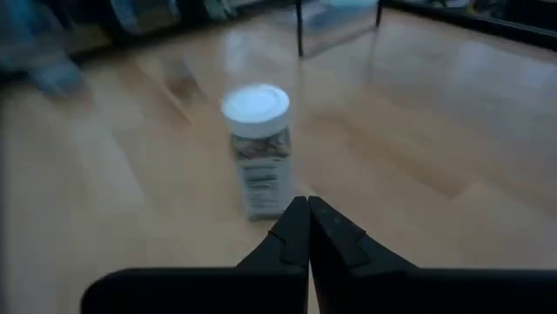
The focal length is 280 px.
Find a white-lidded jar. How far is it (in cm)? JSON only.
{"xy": [256, 105], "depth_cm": 17.6}
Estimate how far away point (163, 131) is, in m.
0.331
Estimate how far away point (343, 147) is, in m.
0.299
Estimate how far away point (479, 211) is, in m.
0.238
